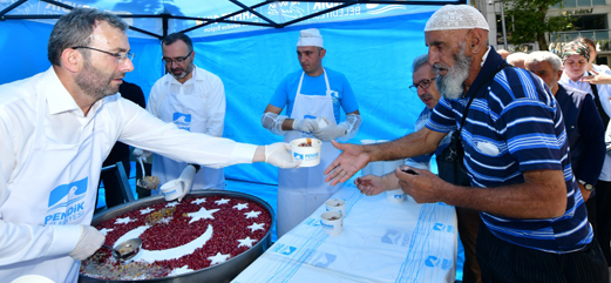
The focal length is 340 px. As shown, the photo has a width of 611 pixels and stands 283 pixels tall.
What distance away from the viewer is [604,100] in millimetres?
4448

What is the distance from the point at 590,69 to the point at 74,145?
5928 mm

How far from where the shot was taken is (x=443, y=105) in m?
2.26

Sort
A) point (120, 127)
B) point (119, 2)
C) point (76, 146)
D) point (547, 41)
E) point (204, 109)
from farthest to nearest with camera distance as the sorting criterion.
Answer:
point (547, 41)
point (119, 2)
point (204, 109)
point (120, 127)
point (76, 146)

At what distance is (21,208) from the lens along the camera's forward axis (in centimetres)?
173

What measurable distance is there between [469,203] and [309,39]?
3.01 m

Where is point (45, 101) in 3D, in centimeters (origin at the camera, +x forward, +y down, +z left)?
(178, -20, 132)

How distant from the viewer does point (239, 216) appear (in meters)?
2.79

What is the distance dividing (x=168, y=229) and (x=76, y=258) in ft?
2.57

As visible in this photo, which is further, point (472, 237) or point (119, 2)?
point (119, 2)

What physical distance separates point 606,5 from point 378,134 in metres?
32.8

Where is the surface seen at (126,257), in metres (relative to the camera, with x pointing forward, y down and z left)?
(2.20, 0.74, 1.14)

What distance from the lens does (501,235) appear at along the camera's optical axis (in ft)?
5.74

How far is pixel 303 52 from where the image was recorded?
4.07m

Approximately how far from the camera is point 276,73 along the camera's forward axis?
6.18m

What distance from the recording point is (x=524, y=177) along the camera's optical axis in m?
1.45

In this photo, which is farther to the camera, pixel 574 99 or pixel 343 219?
pixel 574 99

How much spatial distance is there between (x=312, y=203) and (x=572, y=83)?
11.7 feet

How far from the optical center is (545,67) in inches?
120

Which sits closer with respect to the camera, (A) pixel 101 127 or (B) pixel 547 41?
(A) pixel 101 127

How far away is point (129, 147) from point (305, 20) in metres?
3.39

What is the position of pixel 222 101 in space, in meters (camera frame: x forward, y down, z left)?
(4.30, -0.49, 1.03)

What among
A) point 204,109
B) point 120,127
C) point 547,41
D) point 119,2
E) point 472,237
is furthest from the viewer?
point 547,41
